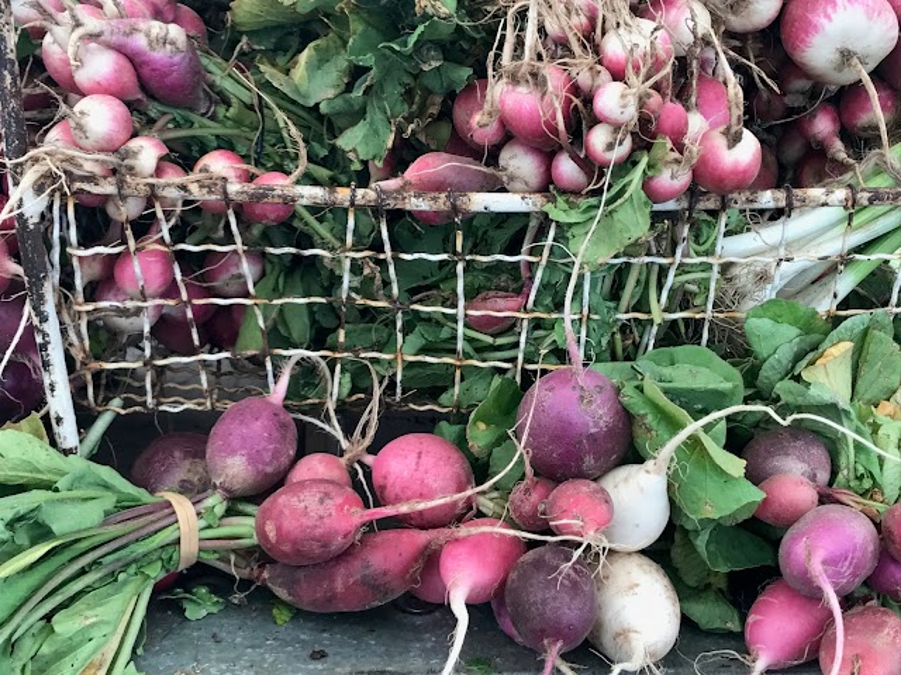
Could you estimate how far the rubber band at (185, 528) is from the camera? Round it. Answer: 65 cm
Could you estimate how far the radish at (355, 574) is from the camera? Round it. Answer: 64 cm
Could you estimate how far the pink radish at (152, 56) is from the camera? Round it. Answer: 67 cm
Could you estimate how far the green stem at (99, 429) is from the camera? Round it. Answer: 71 cm
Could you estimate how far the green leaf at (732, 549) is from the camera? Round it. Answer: 65 cm
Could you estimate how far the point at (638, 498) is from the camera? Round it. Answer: 63 cm
